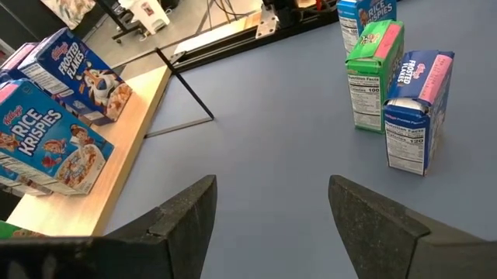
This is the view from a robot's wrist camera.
Check the distance from my fingertips to the blue box at column 54, row 150.
27.4 cm.
Check the distance from my fingertips to the pink strip at column 443, row 62.
21.3 cm.
